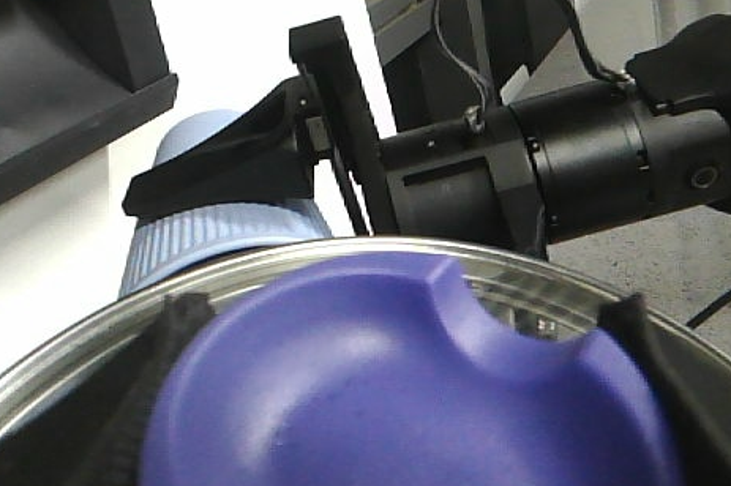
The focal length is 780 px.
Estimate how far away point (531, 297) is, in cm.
19.2
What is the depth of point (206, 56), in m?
0.629
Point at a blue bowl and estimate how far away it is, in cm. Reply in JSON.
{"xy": [354, 406], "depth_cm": 8.6}
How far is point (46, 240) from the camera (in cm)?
49.5
